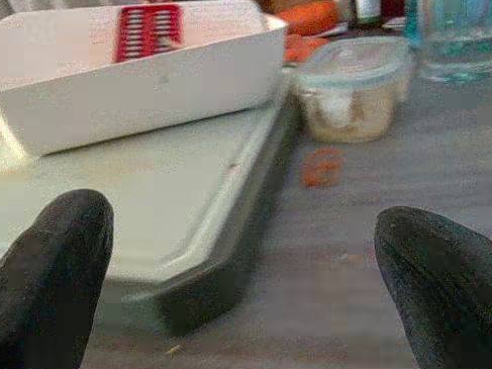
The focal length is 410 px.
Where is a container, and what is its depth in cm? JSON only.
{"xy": [352, 84], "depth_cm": 23.0}
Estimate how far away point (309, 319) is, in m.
0.15
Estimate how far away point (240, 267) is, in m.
0.15
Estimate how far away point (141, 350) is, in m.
0.15
